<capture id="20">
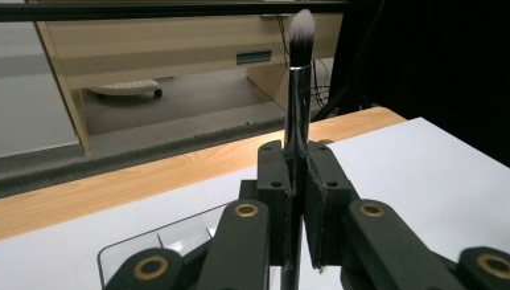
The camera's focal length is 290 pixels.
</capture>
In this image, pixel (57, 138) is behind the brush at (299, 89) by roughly 1196 mm.
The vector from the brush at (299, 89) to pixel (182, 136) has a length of 1522 mm.
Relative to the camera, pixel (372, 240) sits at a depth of 59 mm.
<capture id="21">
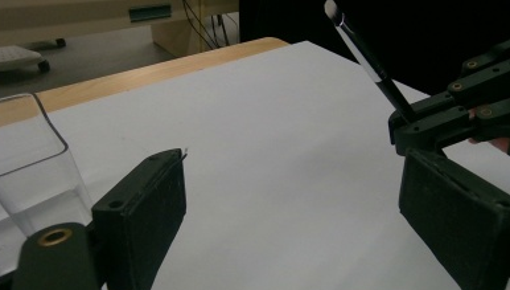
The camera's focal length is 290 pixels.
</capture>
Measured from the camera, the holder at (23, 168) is 173 mm away.
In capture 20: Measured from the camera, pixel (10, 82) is 1092 mm away.
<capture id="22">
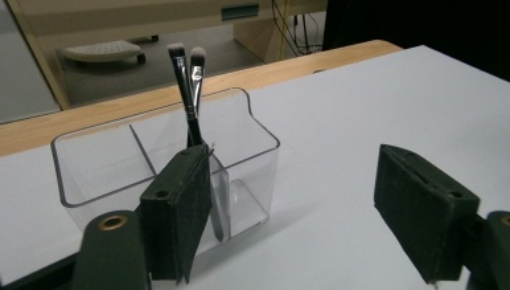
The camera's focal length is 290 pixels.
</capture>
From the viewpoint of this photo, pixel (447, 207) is 66 mm away.
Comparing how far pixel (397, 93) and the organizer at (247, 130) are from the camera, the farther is pixel (397, 93).
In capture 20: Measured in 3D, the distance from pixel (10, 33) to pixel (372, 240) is 1370 mm.
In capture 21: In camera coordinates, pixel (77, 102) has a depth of 406 mm.
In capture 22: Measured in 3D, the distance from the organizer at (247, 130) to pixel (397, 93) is 310 mm.
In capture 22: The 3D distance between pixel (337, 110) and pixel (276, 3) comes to 1358 mm.
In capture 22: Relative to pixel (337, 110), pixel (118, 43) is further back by 1323 mm.
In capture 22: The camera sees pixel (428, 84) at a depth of 461 mm.
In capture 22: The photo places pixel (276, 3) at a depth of 1541 mm.
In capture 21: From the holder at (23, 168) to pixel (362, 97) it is 432 mm.
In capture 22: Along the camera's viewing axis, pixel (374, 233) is 243 mm out.
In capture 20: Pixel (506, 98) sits 1052 mm from the camera.
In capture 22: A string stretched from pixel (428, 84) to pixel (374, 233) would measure 334 mm.
